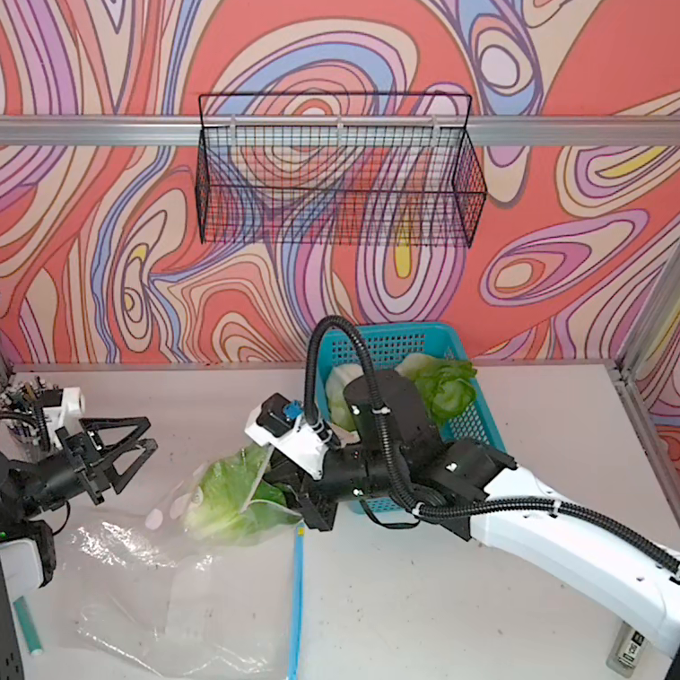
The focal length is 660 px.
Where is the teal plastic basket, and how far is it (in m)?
(477, 423), 1.031 m
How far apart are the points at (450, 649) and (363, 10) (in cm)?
83.7
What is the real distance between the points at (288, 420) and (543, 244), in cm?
67.0
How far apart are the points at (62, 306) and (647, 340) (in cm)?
105.5
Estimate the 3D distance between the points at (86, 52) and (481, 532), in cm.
77.5
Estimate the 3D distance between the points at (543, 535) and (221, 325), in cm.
79.4
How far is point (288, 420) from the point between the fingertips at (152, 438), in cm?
23.6
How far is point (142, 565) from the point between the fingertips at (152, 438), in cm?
24.2
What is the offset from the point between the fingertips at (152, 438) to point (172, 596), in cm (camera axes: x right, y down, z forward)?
0.4, 22.4, 11.8
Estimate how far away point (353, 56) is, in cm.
86.6
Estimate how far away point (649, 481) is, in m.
1.076
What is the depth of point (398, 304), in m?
1.170
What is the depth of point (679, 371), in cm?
111.9
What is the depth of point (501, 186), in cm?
100.1
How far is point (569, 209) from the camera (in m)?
1.034
